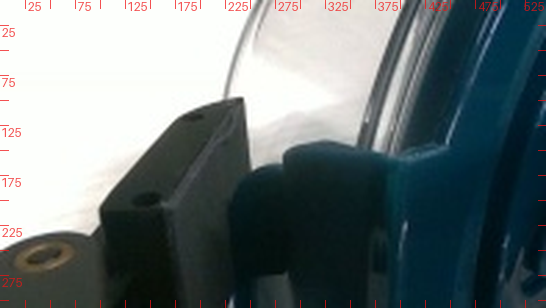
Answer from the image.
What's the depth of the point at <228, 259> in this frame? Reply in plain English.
The point at <228, 259> sits about 9.5 cm away.
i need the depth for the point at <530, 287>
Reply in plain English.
The point at <530, 287> sits about 10.0 cm away.
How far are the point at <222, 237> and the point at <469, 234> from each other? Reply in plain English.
The distance is about 3.7 cm.
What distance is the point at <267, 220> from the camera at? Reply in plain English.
About 9.2 cm from the camera.
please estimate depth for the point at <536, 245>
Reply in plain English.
About 9.5 cm.
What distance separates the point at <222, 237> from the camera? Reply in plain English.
Close to 9.3 cm.
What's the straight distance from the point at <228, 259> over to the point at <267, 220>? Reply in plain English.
0.9 cm or so.
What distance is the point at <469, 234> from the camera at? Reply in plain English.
Estimated at 8.2 cm.
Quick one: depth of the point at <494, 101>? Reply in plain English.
The point at <494, 101> sits about 7.6 cm away.
